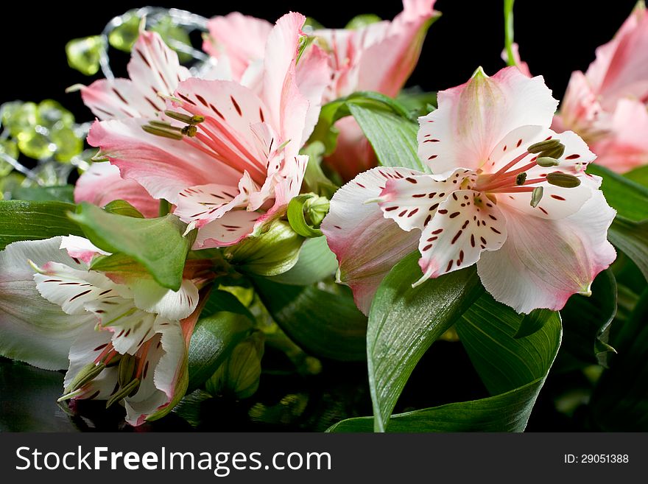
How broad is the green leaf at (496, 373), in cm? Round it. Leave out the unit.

3

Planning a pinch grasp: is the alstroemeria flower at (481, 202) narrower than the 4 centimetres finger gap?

nope

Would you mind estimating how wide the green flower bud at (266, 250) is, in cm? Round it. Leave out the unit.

1

